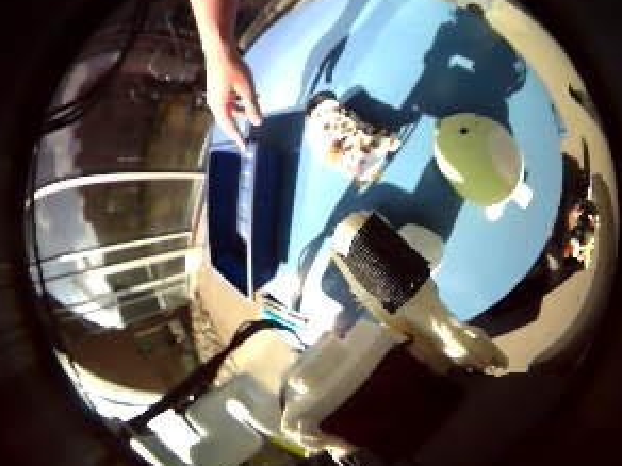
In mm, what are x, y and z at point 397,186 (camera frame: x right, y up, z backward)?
(150, 80, -251)

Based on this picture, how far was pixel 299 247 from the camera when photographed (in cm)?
40.0

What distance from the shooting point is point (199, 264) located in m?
2.861

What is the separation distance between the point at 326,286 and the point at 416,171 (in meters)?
0.309

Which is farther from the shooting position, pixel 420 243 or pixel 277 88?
pixel 277 88

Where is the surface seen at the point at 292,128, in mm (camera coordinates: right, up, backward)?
(-46, 247, -339)

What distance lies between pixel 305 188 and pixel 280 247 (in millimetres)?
179

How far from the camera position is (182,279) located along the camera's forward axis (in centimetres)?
294.9

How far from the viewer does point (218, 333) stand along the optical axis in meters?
3.265

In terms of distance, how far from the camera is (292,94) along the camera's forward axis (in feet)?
1.038

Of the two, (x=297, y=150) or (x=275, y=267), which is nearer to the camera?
(x=297, y=150)

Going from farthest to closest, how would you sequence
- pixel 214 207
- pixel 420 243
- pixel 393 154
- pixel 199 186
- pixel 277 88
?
pixel 199 186, pixel 214 207, pixel 277 88, pixel 393 154, pixel 420 243

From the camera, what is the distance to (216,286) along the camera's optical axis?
2556 millimetres

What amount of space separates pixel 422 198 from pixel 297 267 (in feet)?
1.066

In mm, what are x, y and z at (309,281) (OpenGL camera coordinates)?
(-3, -125, -406)

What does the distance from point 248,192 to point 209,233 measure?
0.184 m

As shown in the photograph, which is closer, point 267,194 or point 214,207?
point 267,194

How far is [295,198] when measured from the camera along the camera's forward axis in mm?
376

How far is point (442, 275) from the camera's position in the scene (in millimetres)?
235

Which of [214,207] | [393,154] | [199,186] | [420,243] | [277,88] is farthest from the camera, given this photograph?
[199,186]

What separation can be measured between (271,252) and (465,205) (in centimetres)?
44.2

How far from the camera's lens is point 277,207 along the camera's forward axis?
399 millimetres

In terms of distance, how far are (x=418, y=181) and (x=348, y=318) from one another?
1.103 ft
